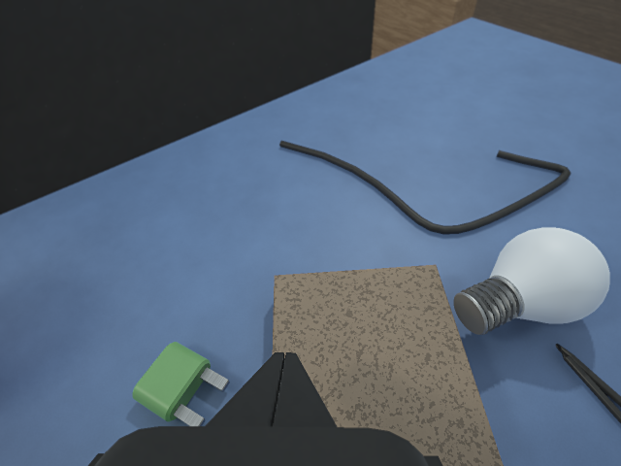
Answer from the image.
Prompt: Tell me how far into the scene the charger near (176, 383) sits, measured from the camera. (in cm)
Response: 19.6 cm

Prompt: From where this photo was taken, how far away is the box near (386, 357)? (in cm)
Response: 19.0 cm

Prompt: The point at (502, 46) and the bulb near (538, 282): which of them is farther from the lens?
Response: the point at (502, 46)

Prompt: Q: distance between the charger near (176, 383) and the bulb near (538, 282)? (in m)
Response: 0.203 m

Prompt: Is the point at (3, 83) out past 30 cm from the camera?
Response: yep

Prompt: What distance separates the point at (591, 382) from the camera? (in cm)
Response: 19.6 cm

